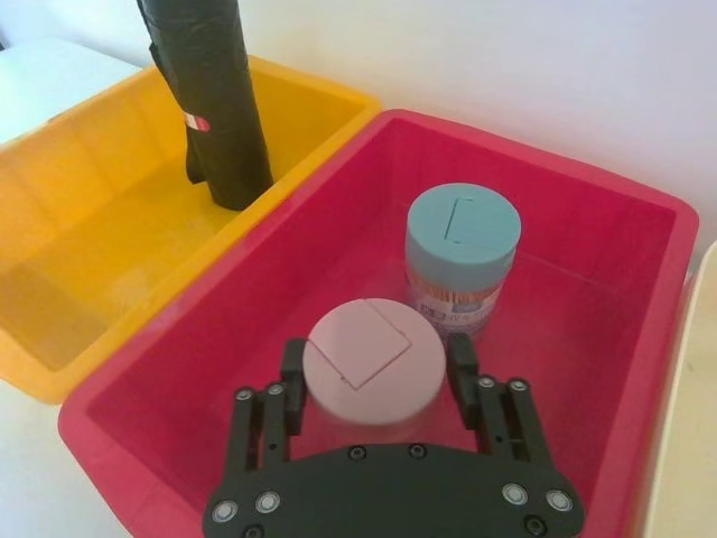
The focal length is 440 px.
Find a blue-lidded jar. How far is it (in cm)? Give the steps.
Pixel: (464, 229)
Edges: (407, 260), (512, 260)
Apparent span = 512 − 407 = 105 px
Physical span ≈ 4.5 cm
Depth = focal length × physical span ÷ apparent span = 440 × 4.5 ÷ 105 = 18.9 cm
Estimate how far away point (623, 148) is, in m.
0.254
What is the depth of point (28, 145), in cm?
27.1
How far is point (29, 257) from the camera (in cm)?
29.7
